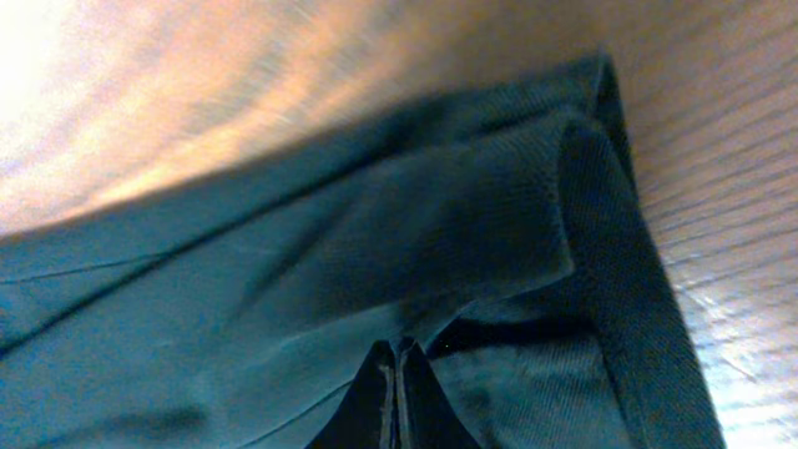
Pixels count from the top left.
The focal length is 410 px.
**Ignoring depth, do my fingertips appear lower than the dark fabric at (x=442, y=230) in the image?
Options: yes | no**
yes

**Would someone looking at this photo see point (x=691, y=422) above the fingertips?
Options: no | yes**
no

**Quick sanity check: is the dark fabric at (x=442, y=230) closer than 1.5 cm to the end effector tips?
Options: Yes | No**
No

